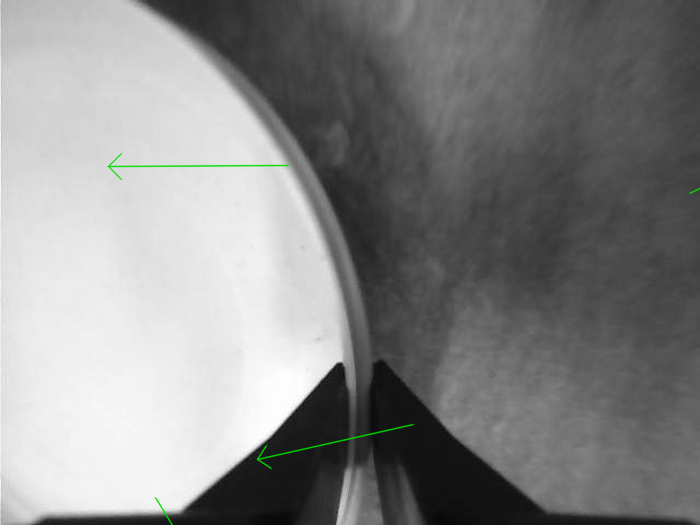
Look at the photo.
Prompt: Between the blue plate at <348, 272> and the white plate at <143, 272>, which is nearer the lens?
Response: blue plate

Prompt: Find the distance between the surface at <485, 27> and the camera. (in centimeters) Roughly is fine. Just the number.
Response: 15

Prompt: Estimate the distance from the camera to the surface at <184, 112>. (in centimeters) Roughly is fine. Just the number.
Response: 14

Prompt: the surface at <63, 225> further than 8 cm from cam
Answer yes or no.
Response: yes

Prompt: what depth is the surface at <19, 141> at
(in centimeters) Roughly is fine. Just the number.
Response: 16

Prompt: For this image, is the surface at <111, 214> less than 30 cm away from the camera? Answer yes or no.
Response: yes

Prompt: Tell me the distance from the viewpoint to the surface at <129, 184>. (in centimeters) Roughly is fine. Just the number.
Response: 16

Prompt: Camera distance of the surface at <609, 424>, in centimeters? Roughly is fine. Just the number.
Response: 14

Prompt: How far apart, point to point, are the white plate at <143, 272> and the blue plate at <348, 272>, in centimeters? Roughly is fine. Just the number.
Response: 8

